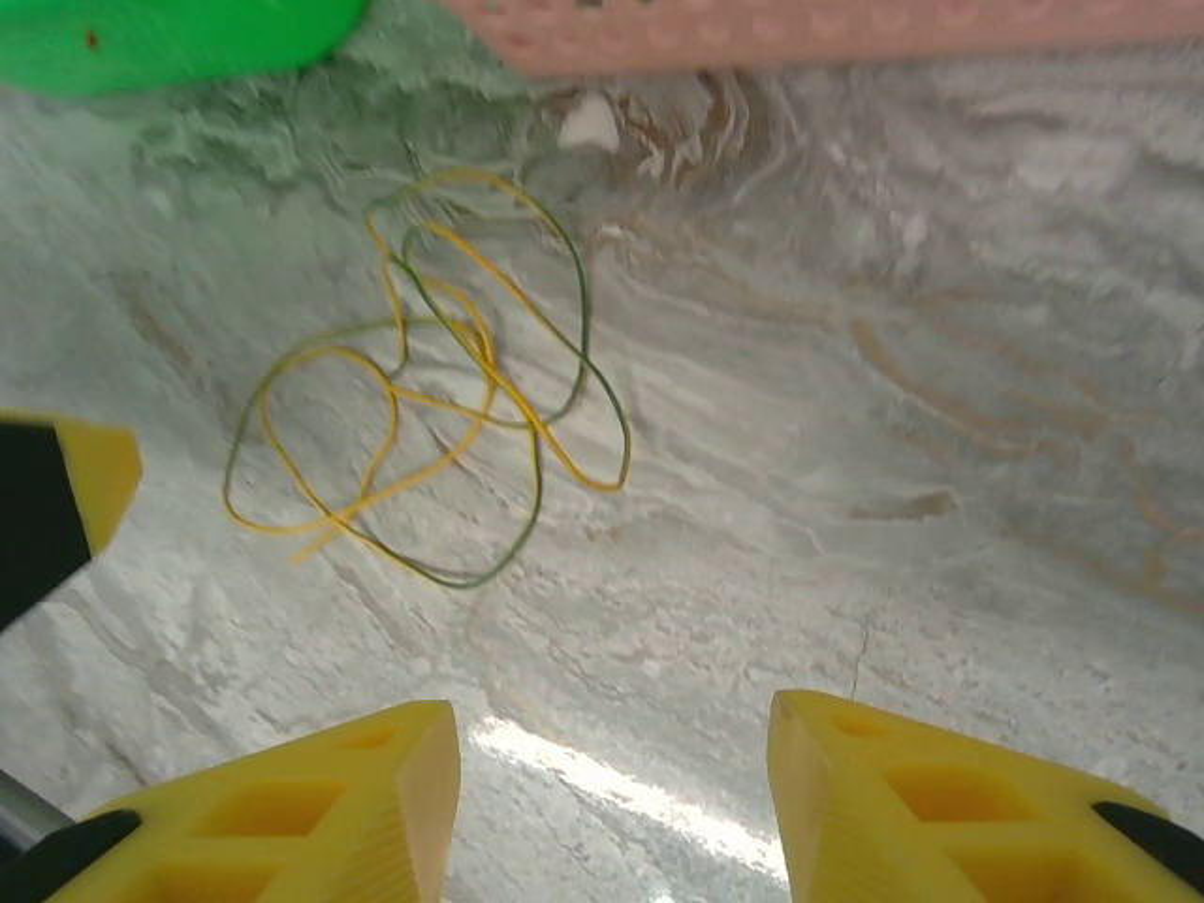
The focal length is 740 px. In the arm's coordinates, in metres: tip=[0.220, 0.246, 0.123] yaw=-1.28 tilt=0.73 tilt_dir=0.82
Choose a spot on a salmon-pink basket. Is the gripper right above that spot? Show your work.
Salmon-pink basket: pixel (540, 36)
Going straight down, the gripper lands at: (783, 652)
Error right in the picture ~ -0.050 m
Error up in the picture ~ 0.171 m
Picture right, in the arm's axes = (cos(yaw), sin(yaw)) = (cos(-1.28), sin(-1.28)) = (0.287, -0.958)
Picture up, in the arm's axes = (-sin(yaw), cos(yaw)) = (0.958, 0.287)
Move = error right * picture right + error up * picture up = -0.050 * (0.287, -0.958) + 0.171 * (0.958, 0.287) = (0.149, 0.097) m
New position = tip + move = (0.220, 0.246) + (0.149, 0.097) = (0.369, 0.343) m
Distance to move = sqrt(0.149**2 + 0.097**2) = 0.178 m
Lined up (within 0.02 m)? 0.178 >= 0.02, so no
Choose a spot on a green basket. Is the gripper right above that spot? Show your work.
Green basket: pixel (72, 47)
Going straight down, the gripper lands at: (783, 652)
Error right in the picture ~ -0.209 m
Error up in the picture ~ 0.197 m
Picture right, in the arm's axes = (cos(yaw), sin(yaw)) = (cos(-1.28), sin(-1.28)) = (0.287, -0.958)
Picture up, in the arm's axes = (-sin(yaw), cos(yaw)) = (0.958, 0.287)
Move = error right * picture right + error up * picture up = -0.209 * (0.287, -0.958) + 0.197 * (0.958, 0.287) = (0.129, 0.257) m
New position = tip + move = (0.220, 0.246) + (0.129, 0.257) = (0.349, 0.503) m
Distance to move = sqrt(0.129**2 + 0.257**2) = 0.288 m
Lined up (within 0.02 m)? 0.288 >= 0.02, so no
